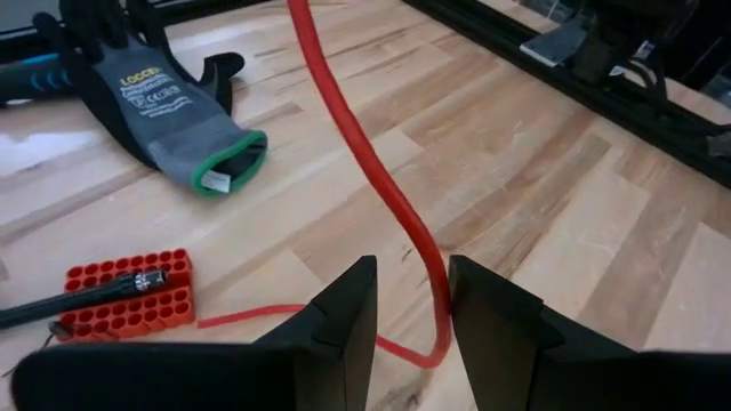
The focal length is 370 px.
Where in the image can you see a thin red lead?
[364,148]

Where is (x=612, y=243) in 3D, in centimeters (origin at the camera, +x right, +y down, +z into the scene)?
(20.5, 2.9, 30.9)

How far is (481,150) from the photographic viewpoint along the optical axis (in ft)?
1.175

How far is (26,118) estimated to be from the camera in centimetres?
29.9

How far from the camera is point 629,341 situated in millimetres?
254

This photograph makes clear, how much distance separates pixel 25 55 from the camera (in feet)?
1.103

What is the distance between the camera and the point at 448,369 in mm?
225

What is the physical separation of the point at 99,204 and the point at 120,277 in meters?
0.085

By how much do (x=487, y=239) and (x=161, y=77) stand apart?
30.3cm

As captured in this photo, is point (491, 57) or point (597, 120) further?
point (491, 57)

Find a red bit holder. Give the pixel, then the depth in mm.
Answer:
(126, 299), 206 mm

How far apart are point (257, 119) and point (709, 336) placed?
39.8 centimetres

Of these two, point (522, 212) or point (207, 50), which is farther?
point (207, 50)

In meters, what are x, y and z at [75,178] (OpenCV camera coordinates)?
(-0.216, -0.022, 0.270)

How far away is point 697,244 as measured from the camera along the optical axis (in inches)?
12.70

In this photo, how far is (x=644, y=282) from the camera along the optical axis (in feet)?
0.948

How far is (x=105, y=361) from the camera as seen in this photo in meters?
0.035

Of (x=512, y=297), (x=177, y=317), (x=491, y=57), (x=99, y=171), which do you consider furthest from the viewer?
(x=491, y=57)
